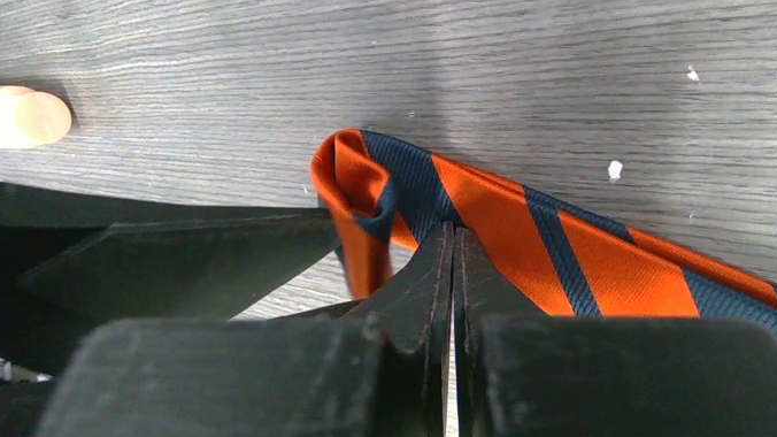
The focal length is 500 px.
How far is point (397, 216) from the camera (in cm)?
14.9
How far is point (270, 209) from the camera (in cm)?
13.9
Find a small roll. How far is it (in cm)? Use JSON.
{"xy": [21, 117], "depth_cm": 23.2}
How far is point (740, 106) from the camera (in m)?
0.107
